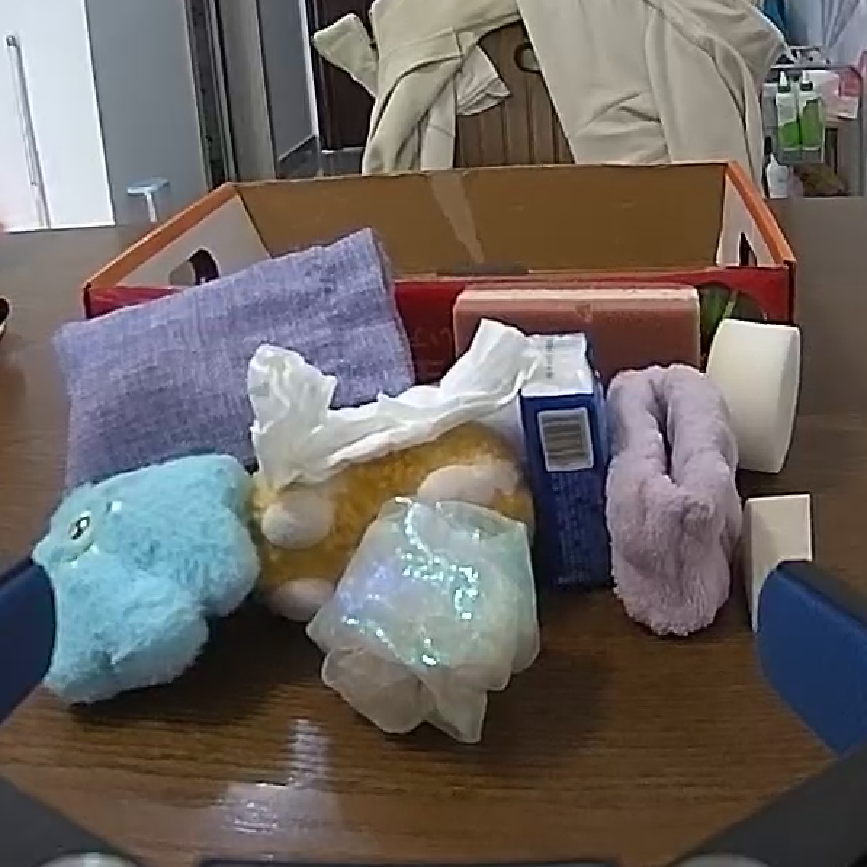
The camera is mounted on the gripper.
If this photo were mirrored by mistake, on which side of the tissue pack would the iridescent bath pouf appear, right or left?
right
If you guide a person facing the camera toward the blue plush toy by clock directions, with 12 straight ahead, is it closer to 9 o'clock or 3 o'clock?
3 o'clock
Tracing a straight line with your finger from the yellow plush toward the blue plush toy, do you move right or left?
left
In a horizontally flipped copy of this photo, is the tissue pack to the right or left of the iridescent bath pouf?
left
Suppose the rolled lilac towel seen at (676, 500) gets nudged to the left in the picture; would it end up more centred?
yes
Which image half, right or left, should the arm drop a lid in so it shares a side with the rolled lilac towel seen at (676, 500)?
right
